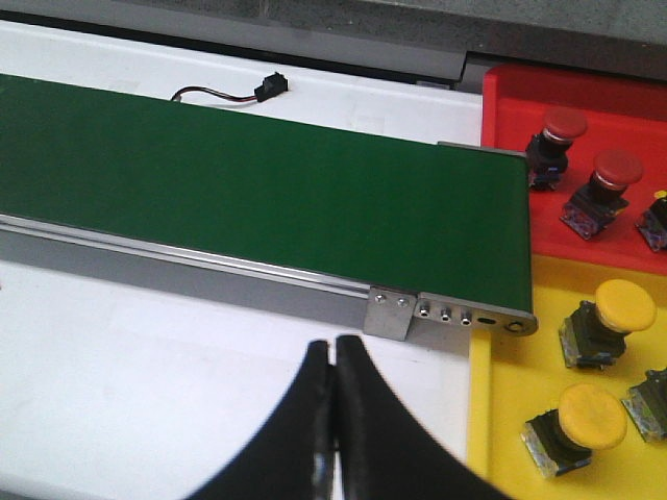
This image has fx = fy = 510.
Tell me the distance from the camera to the spot at pixel x=630, y=431. Measure in centimetres. Around 36.8 cm.
Tell me the distance from the camera to the spot at pixel x=198, y=468. Measure in centimetres. Around 34.7 cm.
Tell me the distance from the camera to the spot at pixel x=364, y=72. Measure in centimetres. Around 60.6 cm.
Tell me the distance from the camera to the spot at pixel x=420, y=386. Measure in centimetres. Around 38.5 cm.
Tell me the distance from the camera to the spot at pixel x=423, y=371. Measure in centimetres. Around 39.2 cm.
Tell me the distance from the camera to the spot at pixel x=431, y=58. Measure in centimetres. Around 57.7 cm.
